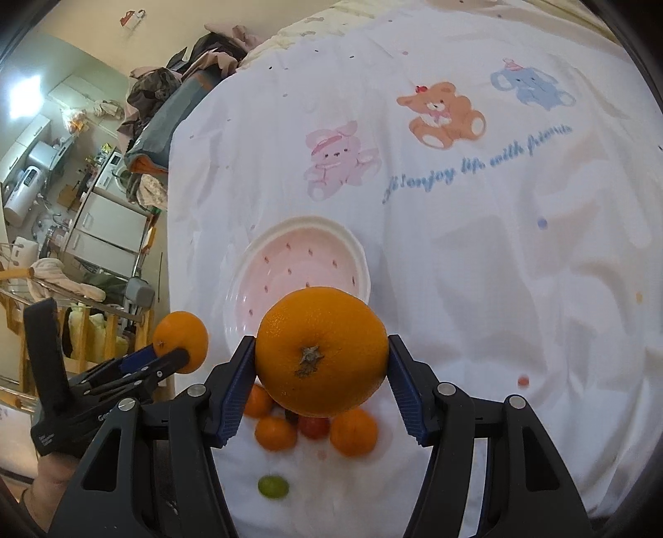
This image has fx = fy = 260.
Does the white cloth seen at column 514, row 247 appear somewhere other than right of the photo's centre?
No
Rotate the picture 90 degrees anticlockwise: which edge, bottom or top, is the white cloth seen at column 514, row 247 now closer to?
Top
